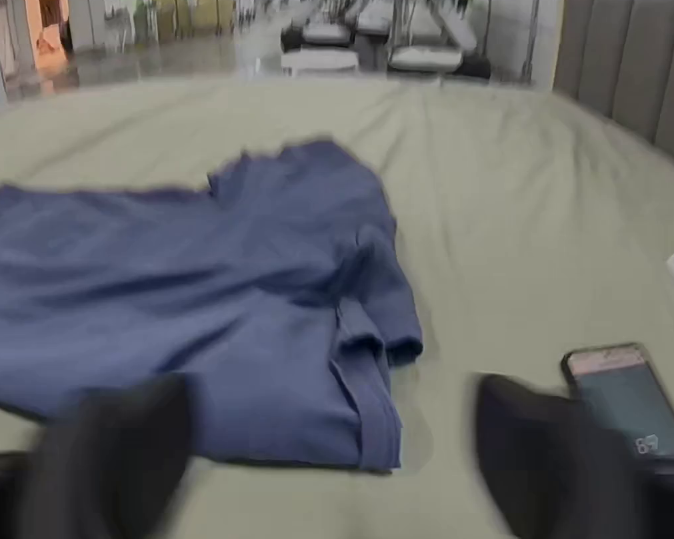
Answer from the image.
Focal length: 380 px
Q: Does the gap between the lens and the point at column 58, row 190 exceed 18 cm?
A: Yes
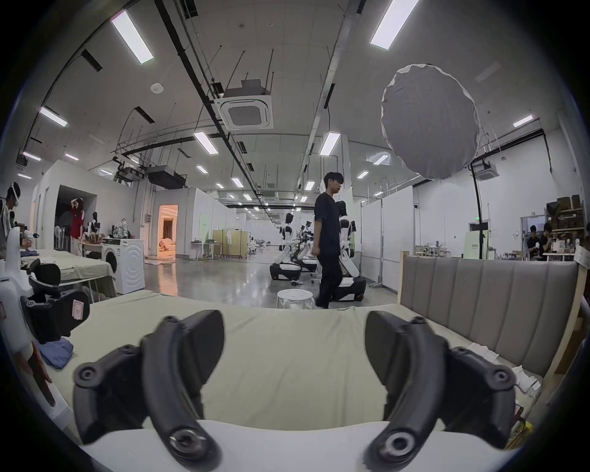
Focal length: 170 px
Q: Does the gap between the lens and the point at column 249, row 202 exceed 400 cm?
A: Yes
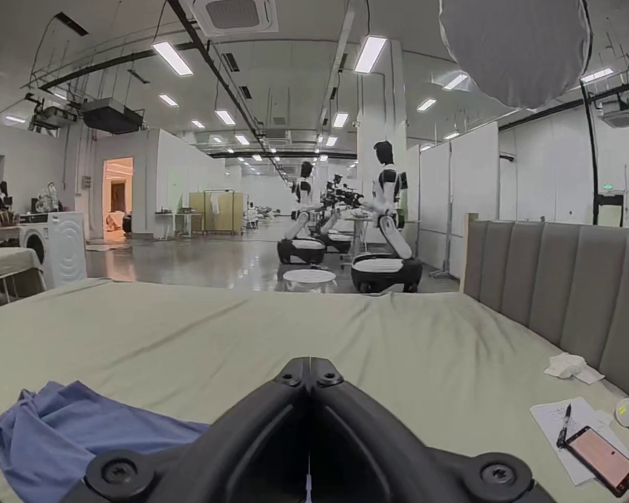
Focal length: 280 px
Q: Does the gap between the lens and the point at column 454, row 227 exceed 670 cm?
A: No
